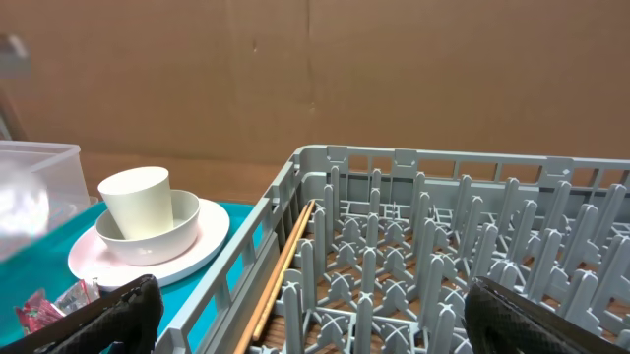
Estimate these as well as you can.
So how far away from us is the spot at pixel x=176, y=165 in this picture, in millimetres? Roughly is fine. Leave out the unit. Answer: 686
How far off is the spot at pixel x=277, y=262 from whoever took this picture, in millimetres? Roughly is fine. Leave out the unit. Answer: 347
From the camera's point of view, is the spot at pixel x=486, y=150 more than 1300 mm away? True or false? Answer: False.
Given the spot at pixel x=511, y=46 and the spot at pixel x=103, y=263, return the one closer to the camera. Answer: spot at pixel x=103, y=263
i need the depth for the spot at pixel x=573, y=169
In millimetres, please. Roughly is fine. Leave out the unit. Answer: 398
